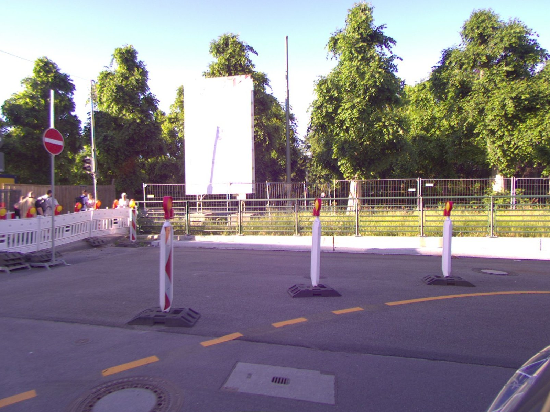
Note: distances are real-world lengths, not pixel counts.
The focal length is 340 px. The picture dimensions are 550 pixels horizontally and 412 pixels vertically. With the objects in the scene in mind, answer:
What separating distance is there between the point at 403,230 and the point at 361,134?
7.16 metres

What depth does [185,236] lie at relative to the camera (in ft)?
39.8

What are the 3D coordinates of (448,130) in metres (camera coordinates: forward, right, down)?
(22.75, 11.15, -4.72)

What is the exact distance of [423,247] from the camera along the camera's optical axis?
10518 mm

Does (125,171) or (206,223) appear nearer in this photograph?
(206,223)

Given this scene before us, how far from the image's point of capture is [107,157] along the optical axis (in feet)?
61.2

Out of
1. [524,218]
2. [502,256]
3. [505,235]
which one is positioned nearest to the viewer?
[502,256]

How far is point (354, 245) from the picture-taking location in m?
10.7

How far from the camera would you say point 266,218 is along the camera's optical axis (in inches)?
515

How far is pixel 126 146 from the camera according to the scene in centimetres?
1937

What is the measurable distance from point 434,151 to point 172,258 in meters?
20.3

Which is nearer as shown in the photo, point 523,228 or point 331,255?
point 331,255

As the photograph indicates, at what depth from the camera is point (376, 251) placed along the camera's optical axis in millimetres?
10258

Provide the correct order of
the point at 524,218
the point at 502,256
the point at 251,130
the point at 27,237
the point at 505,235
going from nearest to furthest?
the point at 27,237 → the point at 502,256 → the point at 505,235 → the point at 524,218 → the point at 251,130

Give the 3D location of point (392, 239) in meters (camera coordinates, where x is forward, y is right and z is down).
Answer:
(11.13, 3.72, 1.04)

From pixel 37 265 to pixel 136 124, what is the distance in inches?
502

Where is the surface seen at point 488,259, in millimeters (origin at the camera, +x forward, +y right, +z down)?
(9258, 5532, 1340)

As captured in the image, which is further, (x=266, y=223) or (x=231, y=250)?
(x=266, y=223)

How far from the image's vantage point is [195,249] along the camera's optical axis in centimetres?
1056

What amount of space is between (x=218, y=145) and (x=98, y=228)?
576 centimetres

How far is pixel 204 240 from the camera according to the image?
11681mm

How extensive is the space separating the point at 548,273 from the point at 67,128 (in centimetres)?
2529

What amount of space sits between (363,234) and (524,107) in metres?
10.4
